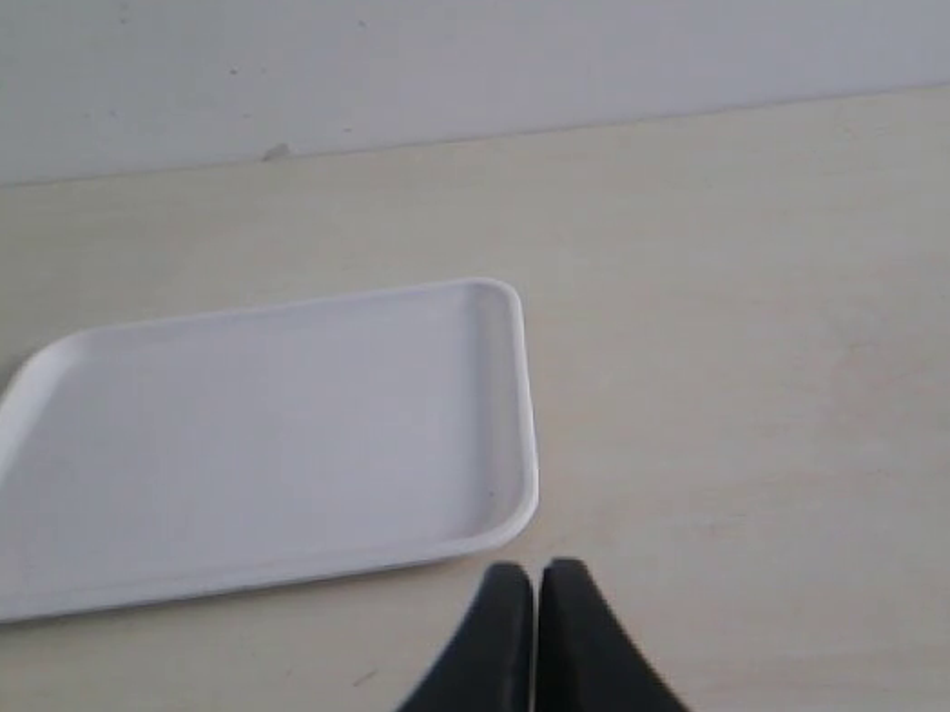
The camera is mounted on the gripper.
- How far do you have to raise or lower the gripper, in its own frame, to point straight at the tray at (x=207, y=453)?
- 3.8 in down.
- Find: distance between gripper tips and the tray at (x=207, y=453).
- 12.8 in.
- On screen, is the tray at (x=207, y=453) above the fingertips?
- Yes.
